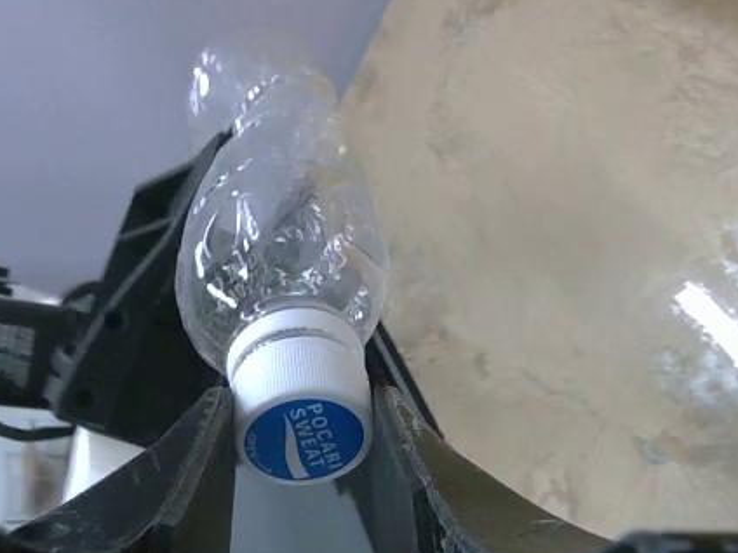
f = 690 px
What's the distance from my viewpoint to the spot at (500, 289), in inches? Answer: Somewhere near 22.0 inches.
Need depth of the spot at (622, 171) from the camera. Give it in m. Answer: That's 0.481 metres.
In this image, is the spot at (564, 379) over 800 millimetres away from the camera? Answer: no
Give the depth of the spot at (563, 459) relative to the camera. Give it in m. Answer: The depth is 0.481 metres.
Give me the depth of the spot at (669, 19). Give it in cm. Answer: Roughly 47.0 centimetres.
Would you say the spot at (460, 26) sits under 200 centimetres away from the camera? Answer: yes
